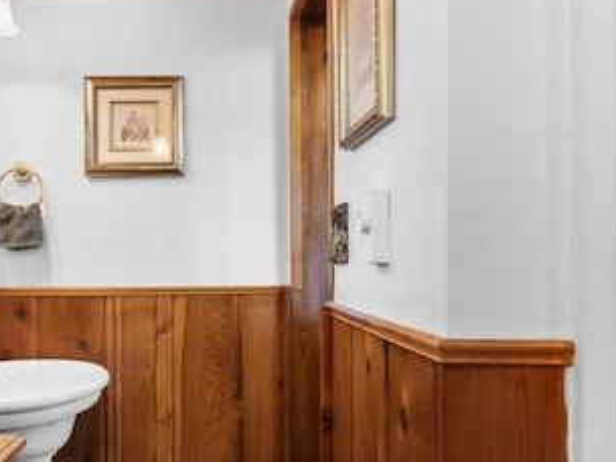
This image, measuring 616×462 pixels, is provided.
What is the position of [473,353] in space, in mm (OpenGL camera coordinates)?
(211, -164, -820)

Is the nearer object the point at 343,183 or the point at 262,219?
the point at 343,183

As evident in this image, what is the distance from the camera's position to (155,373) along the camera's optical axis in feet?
6.79

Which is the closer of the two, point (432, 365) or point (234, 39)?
point (432, 365)

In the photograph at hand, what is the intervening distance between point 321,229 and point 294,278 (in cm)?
20

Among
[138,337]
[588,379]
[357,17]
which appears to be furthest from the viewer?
[138,337]

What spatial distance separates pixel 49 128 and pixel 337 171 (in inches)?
47.9

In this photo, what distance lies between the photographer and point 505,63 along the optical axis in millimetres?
864

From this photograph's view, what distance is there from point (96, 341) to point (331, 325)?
3.20ft

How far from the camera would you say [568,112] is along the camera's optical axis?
867 mm

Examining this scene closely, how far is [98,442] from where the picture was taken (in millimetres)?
2011

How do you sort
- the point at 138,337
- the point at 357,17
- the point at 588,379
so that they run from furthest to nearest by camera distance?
the point at 138,337, the point at 357,17, the point at 588,379

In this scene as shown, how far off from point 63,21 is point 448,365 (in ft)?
6.43

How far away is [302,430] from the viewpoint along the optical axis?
2.08 m

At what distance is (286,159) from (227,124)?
0.25 meters

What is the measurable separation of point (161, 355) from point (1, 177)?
2.87ft

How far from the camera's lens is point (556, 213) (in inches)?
34.1

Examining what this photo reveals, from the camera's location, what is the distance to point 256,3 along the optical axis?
7.44 feet

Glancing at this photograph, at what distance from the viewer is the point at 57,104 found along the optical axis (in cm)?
211

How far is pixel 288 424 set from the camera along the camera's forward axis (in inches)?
84.1

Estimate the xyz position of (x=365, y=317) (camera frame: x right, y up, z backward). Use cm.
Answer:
(11, -17, -120)

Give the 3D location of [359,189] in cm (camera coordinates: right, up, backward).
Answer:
(10, 8, -127)

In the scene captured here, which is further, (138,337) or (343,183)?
(138,337)
